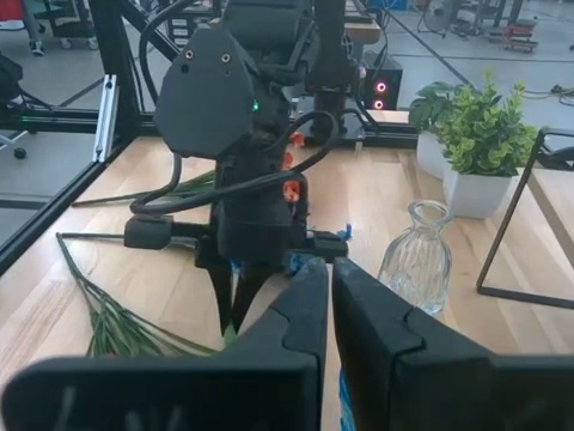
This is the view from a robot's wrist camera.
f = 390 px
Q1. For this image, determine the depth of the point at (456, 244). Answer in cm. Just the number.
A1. 45.9

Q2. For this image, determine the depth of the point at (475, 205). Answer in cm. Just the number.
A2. 48.7

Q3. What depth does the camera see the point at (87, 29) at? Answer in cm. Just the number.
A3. 461.7

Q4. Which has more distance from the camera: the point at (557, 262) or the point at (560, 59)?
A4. point at (560, 59)

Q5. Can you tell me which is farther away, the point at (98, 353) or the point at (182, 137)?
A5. point at (98, 353)

